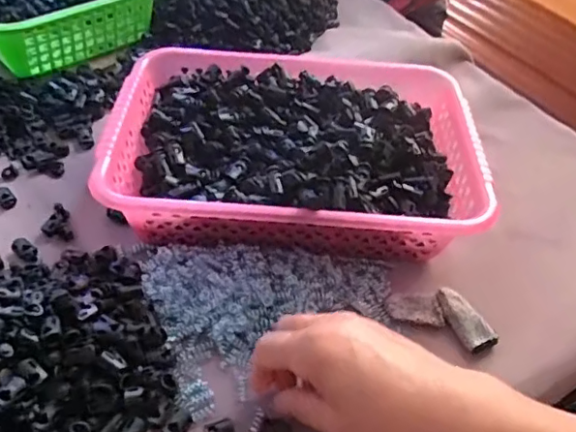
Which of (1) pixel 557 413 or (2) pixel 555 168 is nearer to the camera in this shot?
(1) pixel 557 413

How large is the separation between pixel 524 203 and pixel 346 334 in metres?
0.302

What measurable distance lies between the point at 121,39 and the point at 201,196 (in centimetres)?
32.4

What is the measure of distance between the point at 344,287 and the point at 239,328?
90 mm

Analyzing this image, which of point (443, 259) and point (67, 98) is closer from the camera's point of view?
point (443, 259)

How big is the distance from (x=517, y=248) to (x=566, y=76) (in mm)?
1064

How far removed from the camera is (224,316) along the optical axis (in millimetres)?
415

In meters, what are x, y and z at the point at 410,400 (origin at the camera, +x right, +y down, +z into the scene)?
(0.065, 0.098, 0.304)

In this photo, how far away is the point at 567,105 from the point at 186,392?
131.2cm

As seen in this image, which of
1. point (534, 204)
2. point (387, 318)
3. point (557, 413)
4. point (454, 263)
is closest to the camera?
point (557, 413)

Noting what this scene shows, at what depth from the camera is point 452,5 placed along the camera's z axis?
1.590 meters

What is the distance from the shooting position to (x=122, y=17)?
0.653m

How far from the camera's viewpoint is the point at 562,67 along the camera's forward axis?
1389mm

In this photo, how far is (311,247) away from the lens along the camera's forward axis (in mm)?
463

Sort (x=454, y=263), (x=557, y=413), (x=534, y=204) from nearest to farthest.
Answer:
(x=557, y=413) → (x=454, y=263) → (x=534, y=204)

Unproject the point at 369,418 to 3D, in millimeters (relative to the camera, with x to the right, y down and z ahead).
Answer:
(44, 110, 310)

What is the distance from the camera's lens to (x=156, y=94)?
20.99 inches

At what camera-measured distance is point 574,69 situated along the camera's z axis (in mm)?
1364

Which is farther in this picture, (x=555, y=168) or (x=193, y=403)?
(x=555, y=168)

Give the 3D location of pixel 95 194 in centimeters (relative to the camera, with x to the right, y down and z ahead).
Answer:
(-14.2, -1.6, 41.5)

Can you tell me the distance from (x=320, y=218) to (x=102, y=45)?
40.1 centimetres

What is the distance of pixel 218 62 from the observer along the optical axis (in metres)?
0.553

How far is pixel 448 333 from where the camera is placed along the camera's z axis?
432 millimetres
